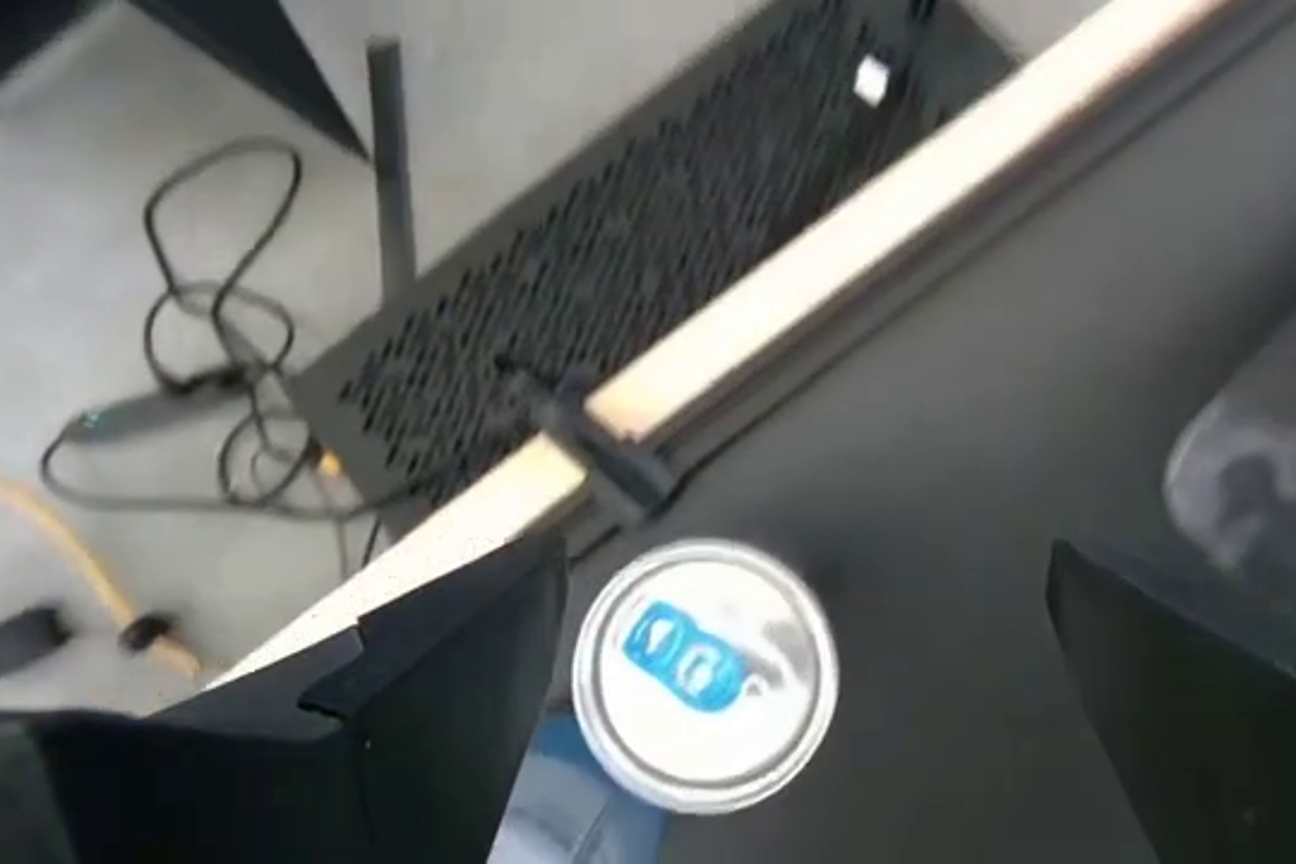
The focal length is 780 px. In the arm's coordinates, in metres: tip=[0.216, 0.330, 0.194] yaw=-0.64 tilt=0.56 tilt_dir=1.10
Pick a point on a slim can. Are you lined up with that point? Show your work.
Slim can: at (699, 666)
Going straight down, the gripper lands at: (818, 581)
Error right in the picture ≈ -0.024 m
Error up in the picture ≈ -0.017 m
Picture right, in the arm's axes = (cos(yaw), sin(yaw)) = (cos(-0.64), sin(-0.64)) = (0.802, -0.597)
Picture up, in the arm's axes = (-sin(yaw), cos(yaw)) = (0.597, 0.802)
Move = error right × picture right + error up × picture up = -0.024 × (0.802, -0.597) + (-0.017) × (0.597, 0.802) = (-0.029, 0.001) m
Goal = tip + move = (0.216, 0.330) + (-0.029, 0.001) = (0.187, 0.331) m
Distance to move = √((-0.029)² + 0.001²) = 0.029 m
Lined up (within 0.02 m)? 0.029 ≥ 0.02, so no
